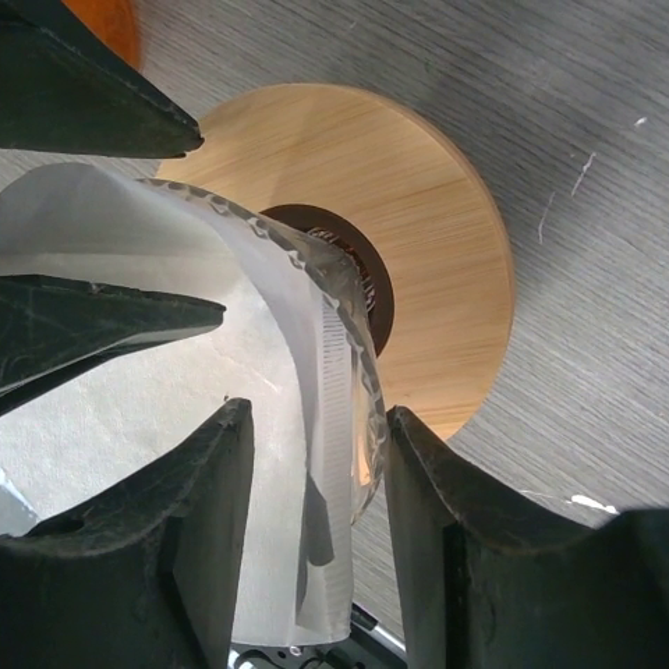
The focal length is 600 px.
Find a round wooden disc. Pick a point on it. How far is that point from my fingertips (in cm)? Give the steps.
Where the fingertips would meet: at (316, 415), depth ≈ 14.9 cm
Round wooden disc: at (317, 145), depth ≈ 16.1 cm
Forward = object depth - fingertip depth = 16.1 - 14.9 = 1.2 cm
Right of the fingertips ≈ 0.0 cm
Down from the fingertips ≈ -7.0 cm
Straight-line distance = √(forward² + right² + down²) = √(1.2² + 0.0² + (-7.0)²) = 7.1 cm
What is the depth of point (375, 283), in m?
0.169
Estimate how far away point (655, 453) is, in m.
0.254
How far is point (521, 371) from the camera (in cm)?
26.3
